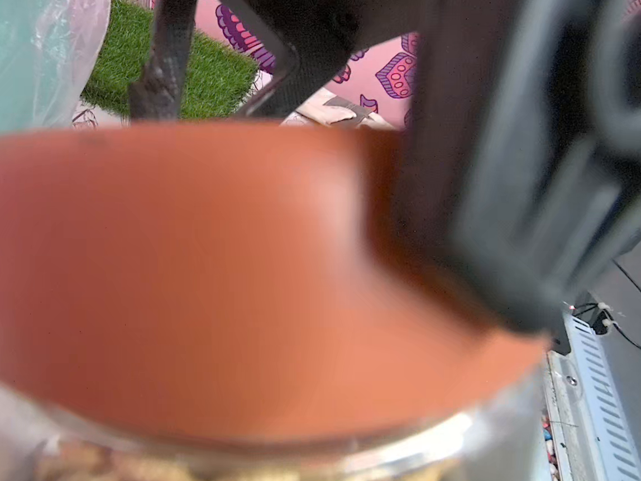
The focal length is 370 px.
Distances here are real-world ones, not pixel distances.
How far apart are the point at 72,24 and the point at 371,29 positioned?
0.173m

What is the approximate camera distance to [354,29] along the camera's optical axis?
120 mm

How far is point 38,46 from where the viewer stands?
0.538ft

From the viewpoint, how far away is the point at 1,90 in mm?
156

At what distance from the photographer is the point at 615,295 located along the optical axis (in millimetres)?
598

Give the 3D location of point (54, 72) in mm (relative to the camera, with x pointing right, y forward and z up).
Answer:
(-147, 182, 88)

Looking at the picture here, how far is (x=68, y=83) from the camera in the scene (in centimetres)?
19.6

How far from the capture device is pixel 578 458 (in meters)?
0.399

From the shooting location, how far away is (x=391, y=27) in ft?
0.375

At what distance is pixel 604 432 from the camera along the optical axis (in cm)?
43.1

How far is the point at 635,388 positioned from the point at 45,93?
617 mm

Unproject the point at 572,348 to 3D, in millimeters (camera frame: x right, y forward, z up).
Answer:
(276, 496, -113)

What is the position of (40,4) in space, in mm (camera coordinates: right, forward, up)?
(-135, 156, 107)

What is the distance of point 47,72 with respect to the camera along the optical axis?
0.176 m
